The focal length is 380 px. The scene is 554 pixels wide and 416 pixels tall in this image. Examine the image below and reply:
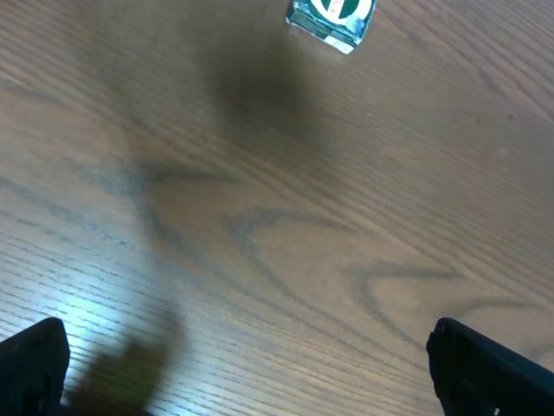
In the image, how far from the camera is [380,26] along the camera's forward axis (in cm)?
34.0

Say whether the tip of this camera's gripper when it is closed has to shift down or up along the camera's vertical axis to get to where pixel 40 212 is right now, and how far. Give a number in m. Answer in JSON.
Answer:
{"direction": "up", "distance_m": 0.031}

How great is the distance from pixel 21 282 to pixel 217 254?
133 mm

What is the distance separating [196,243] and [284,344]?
0.105m

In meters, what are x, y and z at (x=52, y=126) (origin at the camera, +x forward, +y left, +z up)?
(0.245, 0.155, 0.056)

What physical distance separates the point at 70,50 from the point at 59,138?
0.210 ft

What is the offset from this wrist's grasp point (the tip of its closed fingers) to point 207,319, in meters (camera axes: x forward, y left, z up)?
(0.178, 0.042, -0.048)

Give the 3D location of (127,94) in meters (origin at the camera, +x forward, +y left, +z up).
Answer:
(0.264, 0.109, 0.083)

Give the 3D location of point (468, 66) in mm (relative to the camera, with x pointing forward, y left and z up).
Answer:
(370, -180, 134)

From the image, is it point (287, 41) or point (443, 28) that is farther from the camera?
point (443, 28)

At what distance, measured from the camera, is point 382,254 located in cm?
32.6

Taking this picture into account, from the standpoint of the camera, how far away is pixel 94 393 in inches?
9.57

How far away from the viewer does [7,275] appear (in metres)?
0.230

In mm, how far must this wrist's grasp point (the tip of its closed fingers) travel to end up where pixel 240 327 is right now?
195

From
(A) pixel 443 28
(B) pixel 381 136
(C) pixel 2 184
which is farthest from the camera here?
(A) pixel 443 28

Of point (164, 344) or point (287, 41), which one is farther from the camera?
point (287, 41)

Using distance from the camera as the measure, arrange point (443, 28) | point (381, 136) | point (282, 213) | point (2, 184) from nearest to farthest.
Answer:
1. point (2, 184)
2. point (282, 213)
3. point (381, 136)
4. point (443, 28)

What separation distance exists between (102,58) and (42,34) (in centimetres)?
4.2

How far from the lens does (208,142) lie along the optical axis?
28.1 centimetres

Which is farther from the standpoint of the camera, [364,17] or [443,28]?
[443,28]

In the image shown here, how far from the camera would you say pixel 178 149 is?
273mm

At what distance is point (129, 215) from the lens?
0.259 metres

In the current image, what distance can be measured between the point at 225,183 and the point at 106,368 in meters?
0.155

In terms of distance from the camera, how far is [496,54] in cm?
38.3

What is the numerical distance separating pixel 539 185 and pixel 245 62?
0.313 meters

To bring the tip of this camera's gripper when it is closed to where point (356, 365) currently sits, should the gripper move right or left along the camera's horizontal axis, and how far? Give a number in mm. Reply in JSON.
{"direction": "right", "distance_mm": 73}

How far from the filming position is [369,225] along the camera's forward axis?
32.4 cm
